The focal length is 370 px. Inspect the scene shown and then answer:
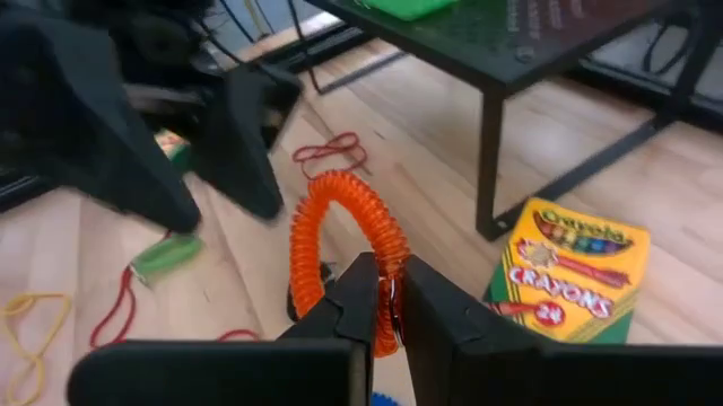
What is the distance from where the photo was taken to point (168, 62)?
0.548 feet

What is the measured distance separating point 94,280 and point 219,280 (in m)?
0.13

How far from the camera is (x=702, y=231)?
0.801ft

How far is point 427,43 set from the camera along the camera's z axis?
0.21 m

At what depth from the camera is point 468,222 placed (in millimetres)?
289

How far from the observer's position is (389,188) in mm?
333

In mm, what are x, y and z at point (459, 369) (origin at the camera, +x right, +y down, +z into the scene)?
(17, 27, 61)

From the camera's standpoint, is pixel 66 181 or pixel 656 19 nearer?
pixel 66 181

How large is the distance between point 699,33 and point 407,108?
0.800 ft

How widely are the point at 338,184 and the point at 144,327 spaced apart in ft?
0.83

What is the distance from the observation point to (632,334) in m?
0.21

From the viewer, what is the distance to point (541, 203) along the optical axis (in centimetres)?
25.5

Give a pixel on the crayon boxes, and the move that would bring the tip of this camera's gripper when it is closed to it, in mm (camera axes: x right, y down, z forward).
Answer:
(566, 271), offset (114, 20, 107)

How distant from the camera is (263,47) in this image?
0.61 meters

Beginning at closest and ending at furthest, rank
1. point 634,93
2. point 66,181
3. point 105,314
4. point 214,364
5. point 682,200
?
point 214,364
point 66,181
point 682,200
point 105,314
point 634,93

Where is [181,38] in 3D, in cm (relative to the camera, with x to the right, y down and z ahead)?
(-8.2, -7.8, 16.8)

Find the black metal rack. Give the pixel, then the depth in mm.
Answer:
[542, 45], 185 mm

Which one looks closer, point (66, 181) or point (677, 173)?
point (66, 181)

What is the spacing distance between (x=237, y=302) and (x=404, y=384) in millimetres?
141
